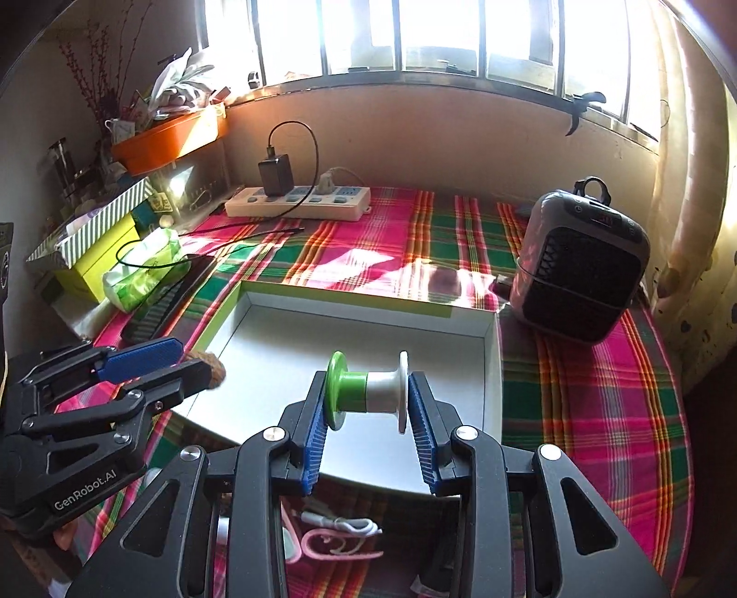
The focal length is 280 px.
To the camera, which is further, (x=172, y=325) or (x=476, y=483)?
(x=172, y=325)

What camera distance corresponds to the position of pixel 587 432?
0.542 ft

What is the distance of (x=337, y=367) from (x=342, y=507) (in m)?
0.115

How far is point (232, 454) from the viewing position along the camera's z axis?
72 mm

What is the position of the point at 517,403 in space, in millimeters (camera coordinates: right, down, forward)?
(120, 76, 195)

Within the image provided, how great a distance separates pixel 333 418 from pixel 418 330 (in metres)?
0.160

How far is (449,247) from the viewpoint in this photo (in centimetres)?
34.4

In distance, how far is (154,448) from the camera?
175 millimetres

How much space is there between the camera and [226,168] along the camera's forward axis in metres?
0.533

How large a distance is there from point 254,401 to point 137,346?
10.9 centimetres

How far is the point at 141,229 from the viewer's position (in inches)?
18.19

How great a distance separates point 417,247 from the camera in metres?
0.346

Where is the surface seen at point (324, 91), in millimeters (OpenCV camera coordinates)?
(-76, -396, 400)

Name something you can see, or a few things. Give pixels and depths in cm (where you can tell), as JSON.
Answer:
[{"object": "shallow white box", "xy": [490, 349], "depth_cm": 21.0}, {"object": "walnut", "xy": [212, 363]}, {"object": "white cable", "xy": [341, 525]}]

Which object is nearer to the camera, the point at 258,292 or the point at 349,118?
the point at 258,292

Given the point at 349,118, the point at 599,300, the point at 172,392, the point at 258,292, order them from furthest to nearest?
the point at 349,118 > the point at 258,292 > the point at 599,300 > the point at 172,392

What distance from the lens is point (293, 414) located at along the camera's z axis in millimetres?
90

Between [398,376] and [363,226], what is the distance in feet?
1.045
